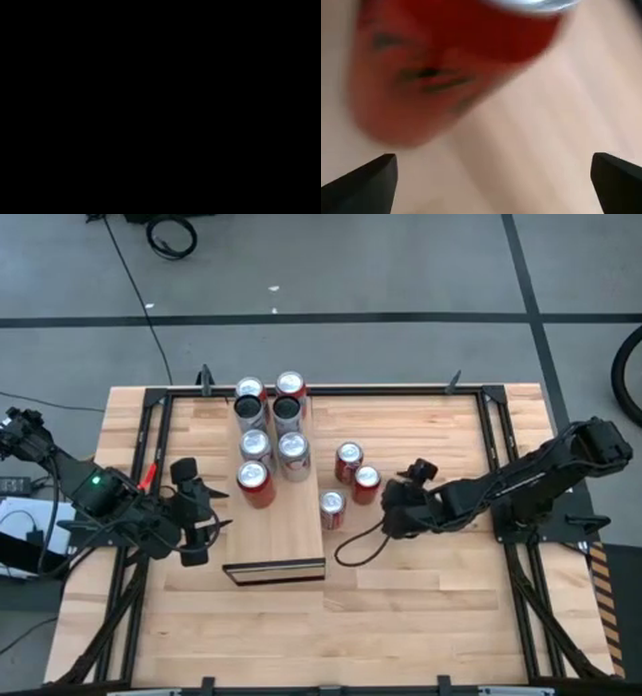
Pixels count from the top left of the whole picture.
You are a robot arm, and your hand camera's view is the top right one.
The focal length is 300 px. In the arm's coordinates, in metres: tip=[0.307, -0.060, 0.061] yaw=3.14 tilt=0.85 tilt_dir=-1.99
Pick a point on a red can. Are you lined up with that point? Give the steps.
Red can: pixel (446, 47)
Going straight down, the gripper lands at: (434, 189)
Gap right in the image ≈ -0.031 m, ignoring height (the point only appears right of the landing spot because of the viewpoint)
Gap up in the image ≈ 0.025 m
Image right, in the arm's axes = (cos(yaw), sin(yaw)) = (cos(3.14), sin(3.14)) = (-1.000, 0.002)
Image up, in the arm's axes = (-sin(yaw), cos(yaw)) = (-0.002, -1.000)
Move = gap right × image right + gap up × image up = -0.031 × (-1.000, 0.002) + 0.025 × (-0.002, -1.000) = (0.031, -0.025) m
Goal = tip + move = (0.307, -0.060) + (0.031, -0.025) = (0.338, -0.085) m
Distance to move = √(0.031² + (-0.025)²) = 0.040 m
Lined up (within 0.02 m)? 0.040 ≥ 0.02, so no
